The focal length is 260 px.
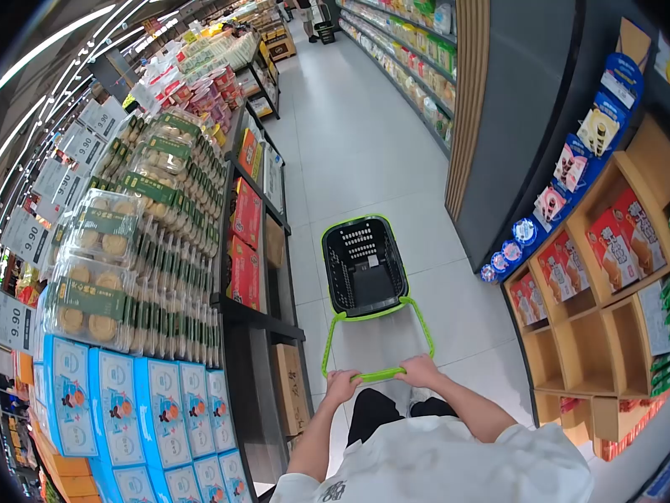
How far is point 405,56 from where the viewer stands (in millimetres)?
2118

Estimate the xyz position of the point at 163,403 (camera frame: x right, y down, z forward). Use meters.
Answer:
(-0.415, 0.348, 0.427)

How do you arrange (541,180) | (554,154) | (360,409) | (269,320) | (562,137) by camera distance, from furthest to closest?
(269,320) > (360,409) > (541,180) > (554,154) > (562,137)

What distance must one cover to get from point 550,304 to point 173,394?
59.75 inches

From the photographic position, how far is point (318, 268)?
190.3 centimetres

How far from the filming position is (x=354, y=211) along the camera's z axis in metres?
2.006

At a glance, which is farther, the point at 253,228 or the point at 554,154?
the point at 253,228

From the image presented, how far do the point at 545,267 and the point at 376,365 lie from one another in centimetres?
115.3

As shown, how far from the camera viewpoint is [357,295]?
1.629m

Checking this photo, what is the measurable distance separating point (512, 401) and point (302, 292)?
1.704 meters

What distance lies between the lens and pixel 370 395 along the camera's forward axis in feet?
2.892

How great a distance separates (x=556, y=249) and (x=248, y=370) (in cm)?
152.4

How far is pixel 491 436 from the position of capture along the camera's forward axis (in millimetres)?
344

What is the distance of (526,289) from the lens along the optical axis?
3.663 feet

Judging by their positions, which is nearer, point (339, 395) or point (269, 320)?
point (339, 395)

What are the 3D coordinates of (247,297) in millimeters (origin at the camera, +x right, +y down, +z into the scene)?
(-422, 215, 1178)

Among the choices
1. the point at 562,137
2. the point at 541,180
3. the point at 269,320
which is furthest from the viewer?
the point at 269,320

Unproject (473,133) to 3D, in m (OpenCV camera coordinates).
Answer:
(0.623, -0.553, 0.966)

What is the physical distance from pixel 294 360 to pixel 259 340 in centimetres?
32.1

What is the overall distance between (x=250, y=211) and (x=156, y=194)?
2.577ft

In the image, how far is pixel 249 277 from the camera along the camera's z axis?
124.8 centimetres

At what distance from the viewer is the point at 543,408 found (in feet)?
3.157

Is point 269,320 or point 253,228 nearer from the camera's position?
point 269,320
